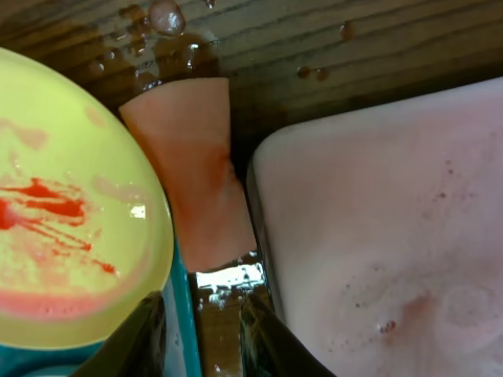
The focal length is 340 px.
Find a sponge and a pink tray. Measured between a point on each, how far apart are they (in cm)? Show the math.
Sponge: at (189, 168), depth ≈ 16.5 cm
Pink tray: at (393, 209), depth ≈ 19.3 cm
Gap across the image ≈ 11.8 cm
Depth gap = 19.3 - 16.5 = 2.8 cm
Total distance = √(gap across the image² + depth gap²) = √(11.8² + 2.8²) = 12.1 cm
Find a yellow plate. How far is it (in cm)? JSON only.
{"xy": [5, 189], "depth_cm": 18.8}
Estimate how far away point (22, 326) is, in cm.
22.4
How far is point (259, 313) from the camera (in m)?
0.079
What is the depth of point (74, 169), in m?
0.179
